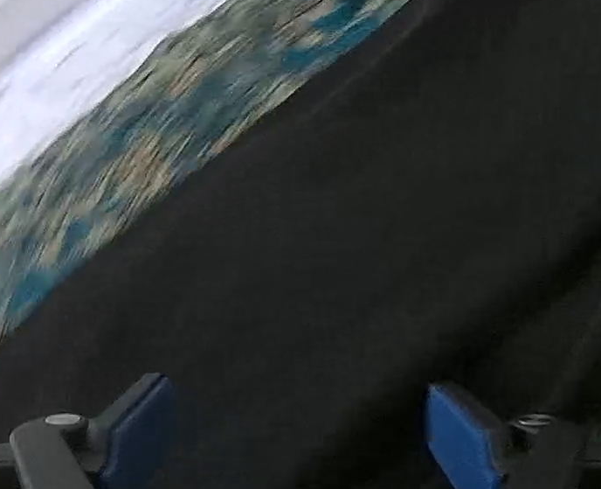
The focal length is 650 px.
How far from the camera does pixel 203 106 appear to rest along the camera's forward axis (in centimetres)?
42.8

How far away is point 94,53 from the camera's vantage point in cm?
83.9

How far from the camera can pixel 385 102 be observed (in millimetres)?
267

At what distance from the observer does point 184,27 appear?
0.631m

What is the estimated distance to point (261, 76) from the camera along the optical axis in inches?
15.92

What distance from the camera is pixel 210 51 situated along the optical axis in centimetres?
51.2

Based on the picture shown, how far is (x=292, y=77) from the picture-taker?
0.374 m
